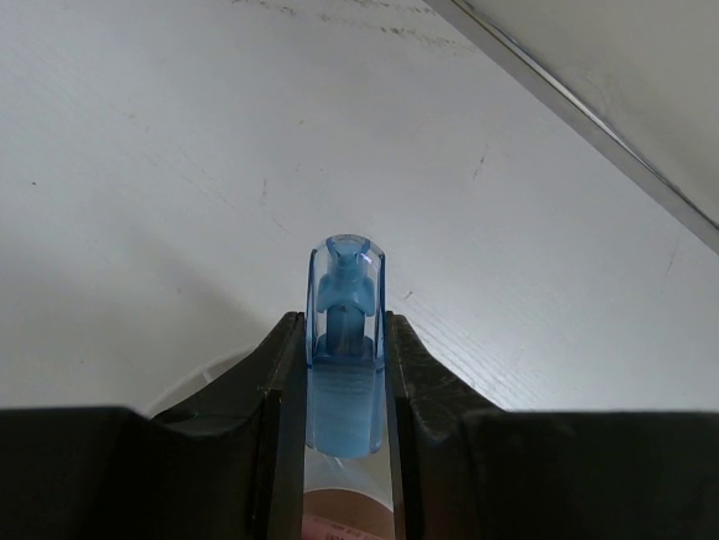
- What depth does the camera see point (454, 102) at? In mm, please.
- I'd estimate 301 millimeters.
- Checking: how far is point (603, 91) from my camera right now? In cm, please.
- I'd say 31.9 centimeters.
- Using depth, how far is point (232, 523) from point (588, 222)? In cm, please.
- 30.1 centimeters or so.
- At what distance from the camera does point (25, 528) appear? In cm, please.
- Close to 3.1 centimeters.
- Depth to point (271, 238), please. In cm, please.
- Its depth is about 26.5 centimeters.
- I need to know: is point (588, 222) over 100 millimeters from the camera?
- yes
